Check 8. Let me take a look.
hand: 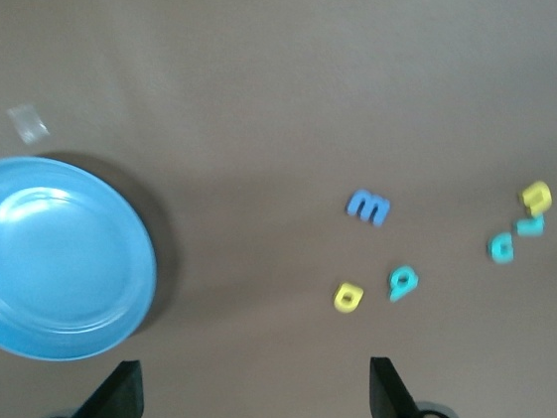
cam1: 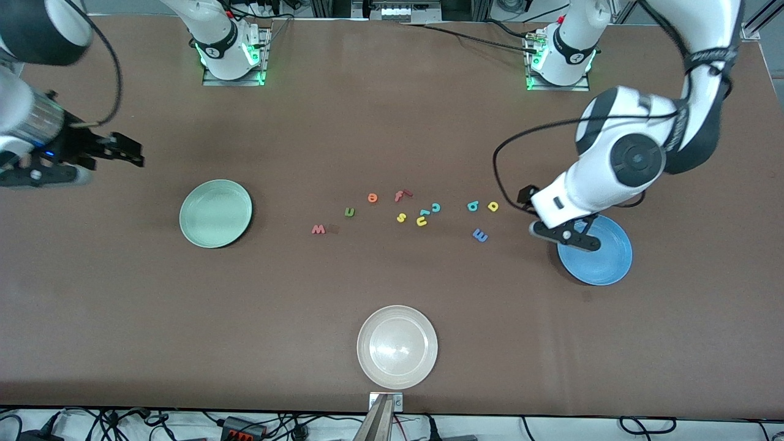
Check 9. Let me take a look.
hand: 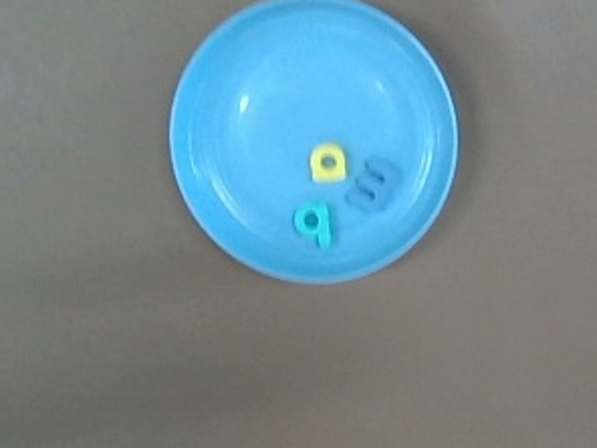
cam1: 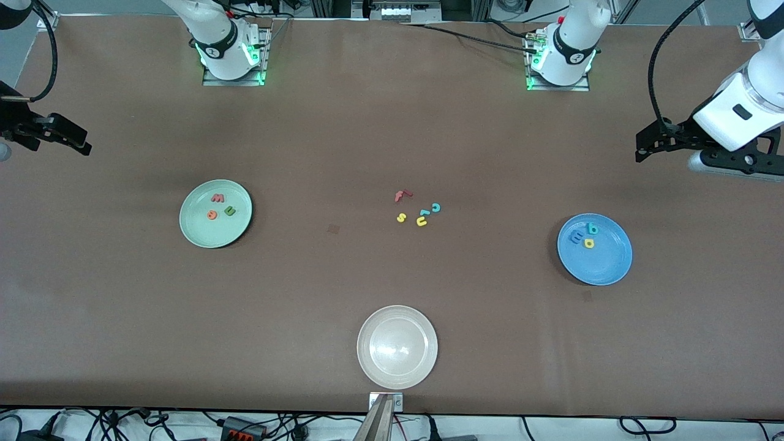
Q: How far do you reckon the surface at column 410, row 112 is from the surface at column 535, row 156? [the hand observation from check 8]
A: I'd say 13.0 cm.
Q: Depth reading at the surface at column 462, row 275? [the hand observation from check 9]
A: Roughly 56.7 cm.
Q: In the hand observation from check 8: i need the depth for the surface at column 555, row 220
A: I'd estimate 37.6 cm.
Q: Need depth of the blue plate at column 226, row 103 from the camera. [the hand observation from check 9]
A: I'd estimate 56.1 cm.
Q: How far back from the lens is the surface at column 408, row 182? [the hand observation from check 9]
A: Its depth is about 55.3 cm.
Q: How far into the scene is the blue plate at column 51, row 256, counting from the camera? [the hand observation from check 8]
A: 36.7 cm from the camera.
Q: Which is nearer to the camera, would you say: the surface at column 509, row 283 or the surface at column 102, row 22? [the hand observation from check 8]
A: The surface at column 102, row 22 is in front.
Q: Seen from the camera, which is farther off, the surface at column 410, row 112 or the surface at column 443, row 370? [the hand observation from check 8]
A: The surface at column 443, row 370 is further away.
